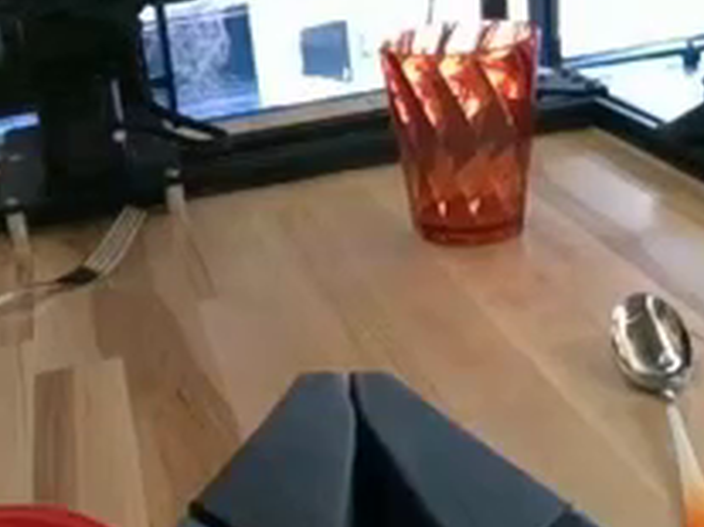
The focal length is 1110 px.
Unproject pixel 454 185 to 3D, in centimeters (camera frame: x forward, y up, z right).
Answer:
(63.4, 4.5, 5.6)

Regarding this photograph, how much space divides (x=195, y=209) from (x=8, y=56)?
6.21 inches

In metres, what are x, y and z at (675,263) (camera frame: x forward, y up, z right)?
(0.591, 0.000, 0.166)

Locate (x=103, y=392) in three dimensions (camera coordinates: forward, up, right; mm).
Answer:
(511, -60, -117)

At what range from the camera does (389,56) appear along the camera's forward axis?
0.636m

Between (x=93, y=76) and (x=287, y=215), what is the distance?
158 millimetres

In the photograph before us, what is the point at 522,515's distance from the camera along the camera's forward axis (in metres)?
0.076

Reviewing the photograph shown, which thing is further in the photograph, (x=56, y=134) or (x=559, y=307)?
(x=56, y=134)

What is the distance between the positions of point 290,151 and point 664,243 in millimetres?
283

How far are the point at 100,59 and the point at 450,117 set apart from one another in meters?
0.241

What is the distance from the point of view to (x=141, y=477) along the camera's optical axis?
44.5 cm

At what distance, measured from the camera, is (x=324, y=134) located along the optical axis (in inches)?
32.17

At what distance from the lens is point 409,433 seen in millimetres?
90

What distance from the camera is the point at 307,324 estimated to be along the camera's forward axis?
56.2 cm

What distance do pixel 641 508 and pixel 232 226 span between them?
36.5cm

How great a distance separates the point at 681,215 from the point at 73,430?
367 millimetres

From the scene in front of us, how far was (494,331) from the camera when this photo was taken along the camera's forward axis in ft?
1.764

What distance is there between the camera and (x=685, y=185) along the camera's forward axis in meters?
0.696

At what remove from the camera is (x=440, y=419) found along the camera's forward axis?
0.094 m
